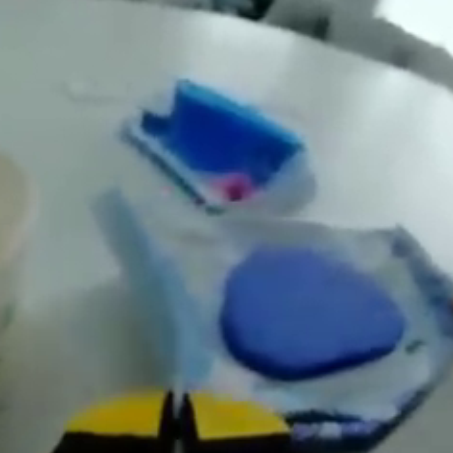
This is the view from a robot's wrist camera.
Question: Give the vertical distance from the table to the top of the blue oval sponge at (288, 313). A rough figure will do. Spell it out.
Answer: Four centimetres.

